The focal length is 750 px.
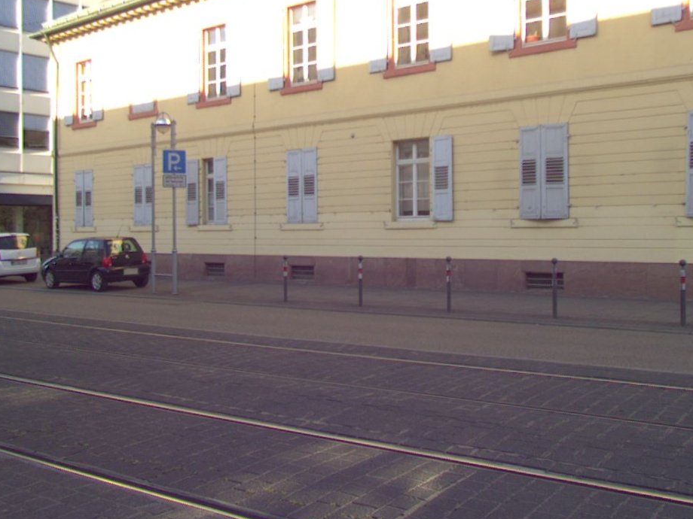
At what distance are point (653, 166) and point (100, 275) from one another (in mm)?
13796

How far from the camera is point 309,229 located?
2073cm

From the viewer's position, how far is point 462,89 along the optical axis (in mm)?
17800

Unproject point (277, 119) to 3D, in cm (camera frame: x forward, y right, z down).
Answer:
(2132, -198, -392)

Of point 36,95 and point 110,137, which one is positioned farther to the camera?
point 36,95

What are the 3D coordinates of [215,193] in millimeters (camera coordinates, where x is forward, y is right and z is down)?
(22938, -4035, -1977)

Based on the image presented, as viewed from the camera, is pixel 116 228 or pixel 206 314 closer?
pixel 206 314

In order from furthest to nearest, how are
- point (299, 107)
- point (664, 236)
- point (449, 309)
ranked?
point (299, 107), point (664, 236), point (449, 309)

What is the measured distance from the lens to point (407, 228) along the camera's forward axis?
61.8 ft

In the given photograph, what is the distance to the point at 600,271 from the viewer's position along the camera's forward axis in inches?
633

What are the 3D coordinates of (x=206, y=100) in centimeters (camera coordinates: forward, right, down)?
(2336, -442, -489)

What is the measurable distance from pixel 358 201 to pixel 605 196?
6344 mm

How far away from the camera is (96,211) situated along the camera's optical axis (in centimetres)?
2669

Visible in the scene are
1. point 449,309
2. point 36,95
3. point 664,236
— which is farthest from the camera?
point 36,95

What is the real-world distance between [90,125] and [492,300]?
17.3 m

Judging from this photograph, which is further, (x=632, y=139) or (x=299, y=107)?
(x=299, y=107)

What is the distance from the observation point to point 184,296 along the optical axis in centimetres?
1881

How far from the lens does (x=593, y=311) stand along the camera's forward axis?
1373 centimetres

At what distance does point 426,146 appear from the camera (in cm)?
1918

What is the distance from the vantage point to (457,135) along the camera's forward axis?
1793 cm

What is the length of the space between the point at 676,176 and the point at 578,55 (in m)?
3.23

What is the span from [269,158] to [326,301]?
6269 mm

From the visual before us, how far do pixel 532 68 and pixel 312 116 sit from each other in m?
6.32
